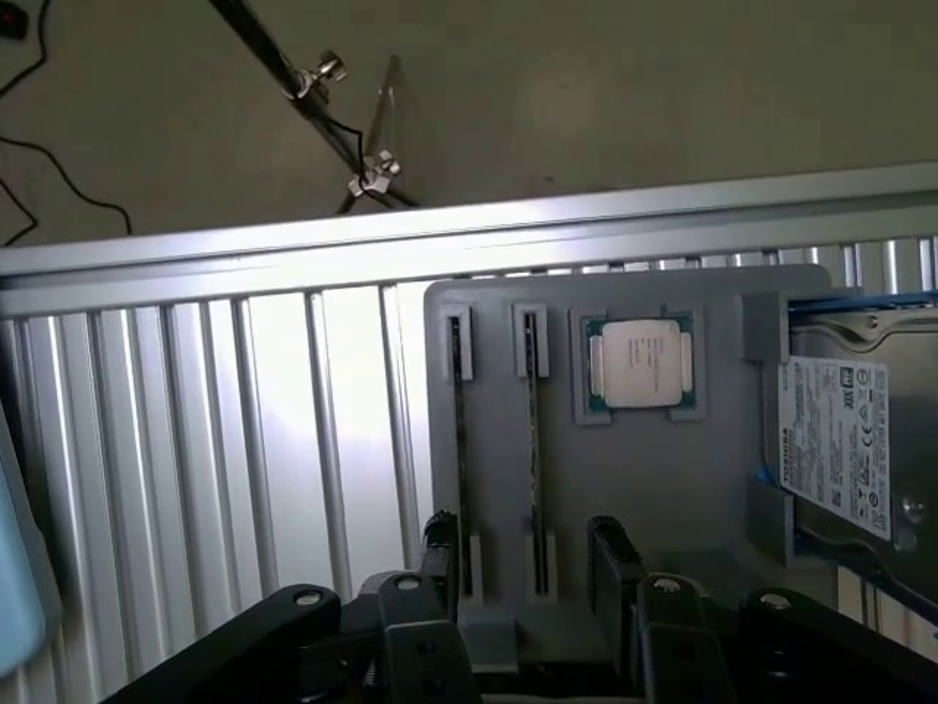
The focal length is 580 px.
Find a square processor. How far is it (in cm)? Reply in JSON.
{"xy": [639, 358], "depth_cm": 27.8}
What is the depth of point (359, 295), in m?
0.303
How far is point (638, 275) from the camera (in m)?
0.291
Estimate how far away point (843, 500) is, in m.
0.220
